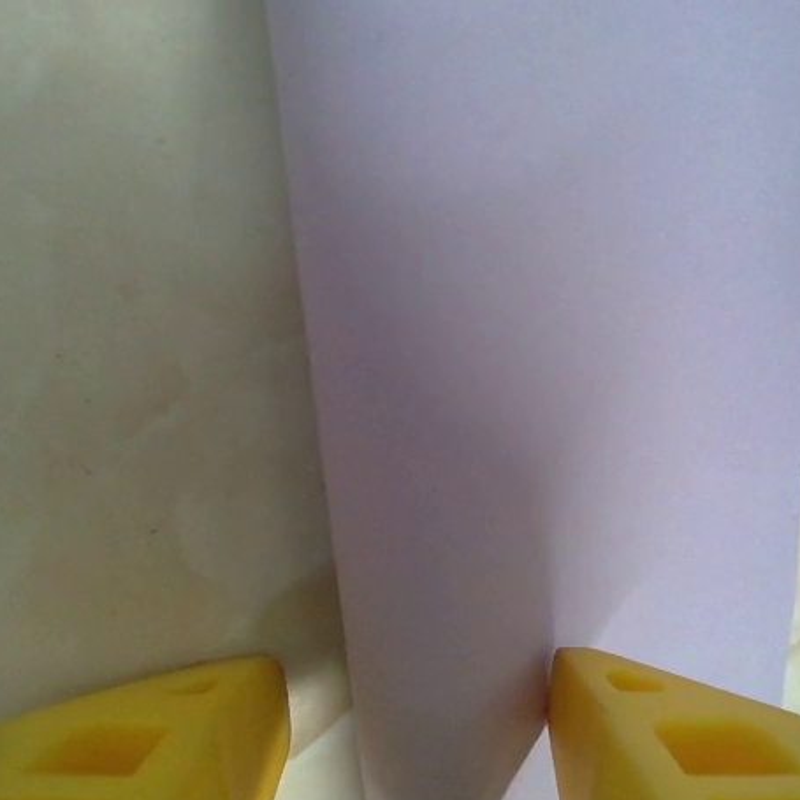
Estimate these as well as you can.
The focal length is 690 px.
Tell me the sideways offset of the paper seen at (556, 352) relative to the end effector. Reply in plain English. -> Approximately 1.9 centimeters to the right.
Determine the vertical component, in the gripper camera image, of the paper seen at (556, 352)'s offset from the gripper's pointing line. Reply in plain English. -> That's 4.1 centimeters up, gripper frame.
Looking down the gripper's axis, how far ahead of the tips is the paper seen at (556, 352)? Reply in plain English. -> 1.8 centimeters forward.
